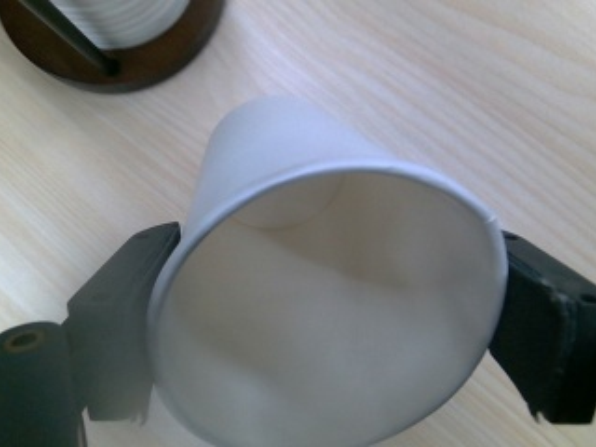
<question>Tell me how far it is between the spot at pixel (x=71, y=21) and the spot at pixel (x=287, y=263). Answer in inches. Round it.</question>
<answer>The distance is about 5 in.</answer>
<question>Depth check: is the spot at pixel (x=380, y=354) in front of the spot at pixel (x=419, y=45) from the camera's point of view? Yes or no?</question>
<answer>Yes.</answer>
<question>distance from camera to the spot at pixel (x=343, y=77)? Answer in inches. Round it.</question>
<answer>Around 7 in.</answer>
<question>Where along the depth axis is the spot at pixel (x=356, y=62), counting from the camera? Answer in inches. Round it.</question>
<answer>Close to 8 in.</answer>
<question>quick q: the spot at pixel (x=287, y=263) under 8.8 in from the cam? Yes or no?</question>
<answer>Yes.</answer>
<question>The spot at pixel (x=71, y=21): more than 3.5 in from the lens or not? Yes or no?</question>
<answer>Yes.</answer>
